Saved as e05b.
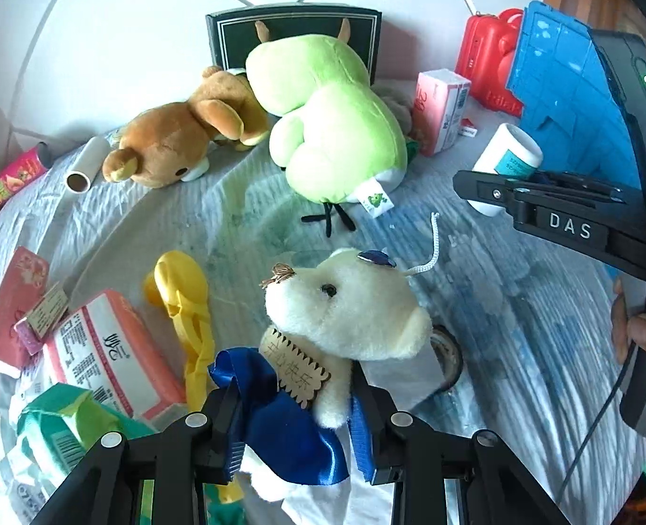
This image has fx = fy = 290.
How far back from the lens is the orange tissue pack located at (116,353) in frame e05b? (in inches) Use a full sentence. The z-distance from the camera to the orange tissue pack located at (116,353) in frame e05b is 5.9 in.
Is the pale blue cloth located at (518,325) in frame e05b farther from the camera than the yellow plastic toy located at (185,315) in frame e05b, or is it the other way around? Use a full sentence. Between the yellow plastic toy located at (185,315) in frame e05b and the pale blue cloth located at (518,325) in frame e05b, the one that lies farther from the camera is the pale blue cloth.
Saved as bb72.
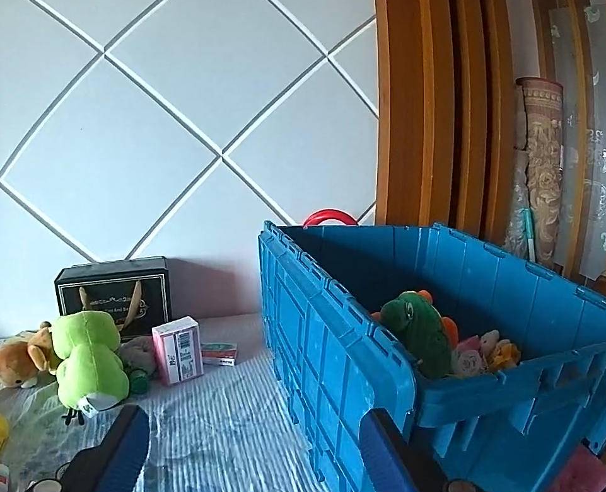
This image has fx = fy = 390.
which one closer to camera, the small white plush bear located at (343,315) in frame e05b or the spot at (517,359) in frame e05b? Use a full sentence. Looking at the small white plush bear located at (343,315) in frame e05b and the spot at (517,359) in frame e05b, the camera sits closer to the small white plush bear located at (343,315) in frame e05b.
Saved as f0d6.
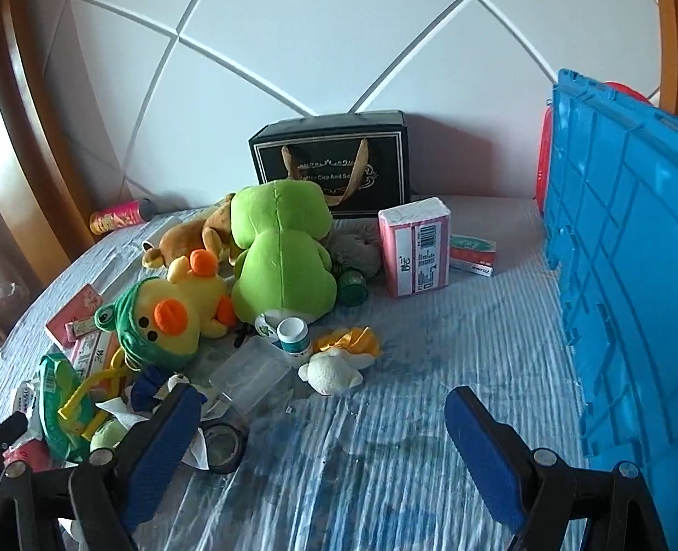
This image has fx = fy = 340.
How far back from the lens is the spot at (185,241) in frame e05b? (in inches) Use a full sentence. Seen from the camera, the spot at (185,241) in frame e05b lies at a depth of 10.5 in.
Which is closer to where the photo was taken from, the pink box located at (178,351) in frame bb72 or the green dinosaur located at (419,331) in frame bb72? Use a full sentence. Between the pink box located at (178,351) in frame bb72 and the green dinosaur located at (419,331) in frame bb72, the lens is nearest to the green dinosaur.
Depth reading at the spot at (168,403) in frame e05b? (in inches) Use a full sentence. The spot at (168,403) in frame e05b has a depth from the camera of 5.6 in.
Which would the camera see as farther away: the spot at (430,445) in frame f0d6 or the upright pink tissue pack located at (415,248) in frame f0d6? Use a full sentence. Out of the spot at (430,445) in frame f0d6 and the upright pink tissue pack located at (415,248) in frame f0d6, the one further from the camera is the upright pink tissue pack located at (415,248) in frame f0d6.
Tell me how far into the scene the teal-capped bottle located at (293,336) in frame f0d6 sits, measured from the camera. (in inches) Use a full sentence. The depth of the teal-capped bottle located at (293,336) in frame f0d6 is 14.1 in.
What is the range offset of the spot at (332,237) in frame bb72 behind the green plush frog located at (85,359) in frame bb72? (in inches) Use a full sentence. Seen from the camera, the spot at (332,237) in frame bb72 lies further off than the green plush frog located at (85,359) in frame bb72 by about 8.5 in.
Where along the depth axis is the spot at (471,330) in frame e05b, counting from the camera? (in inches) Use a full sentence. The image puts the spot at (471,330) in frame e05b at a depth of 9.1 in.
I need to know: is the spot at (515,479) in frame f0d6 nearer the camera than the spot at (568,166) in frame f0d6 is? yes
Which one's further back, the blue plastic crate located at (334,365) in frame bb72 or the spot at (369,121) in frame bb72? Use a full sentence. As for the blue plastic crate located at (334,365) in frame bb72 and the spot at (369,121) in frame bb72, the farther away is the spot at (369,121) in frame bb72.
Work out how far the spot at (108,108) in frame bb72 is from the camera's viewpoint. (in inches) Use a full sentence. The distance between the lens and the spot at (108,108) in frame bb72 is 33.3 in.
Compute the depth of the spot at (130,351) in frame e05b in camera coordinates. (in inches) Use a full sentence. The camera is separated from the spot at (130,351) in frame e05b by 6.1 in.
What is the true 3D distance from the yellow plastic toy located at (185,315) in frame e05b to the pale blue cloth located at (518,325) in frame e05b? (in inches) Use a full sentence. The segment joining the yellow plastic toy located at (185,315) in frame e05b and the pale blue cloth located at (518,325) in frame e05b has a length of 11.7 in.
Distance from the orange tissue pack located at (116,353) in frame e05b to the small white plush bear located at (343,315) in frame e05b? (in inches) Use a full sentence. The distance from the small white plush bear located at (343,315) in frame e05b to the orange tissue pack located at (116,353) in frame e05b is 6.3 in.
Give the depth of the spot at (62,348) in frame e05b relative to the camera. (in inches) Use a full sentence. The spot at (62,348) in frame e05b is at a depth of 5.7 in.
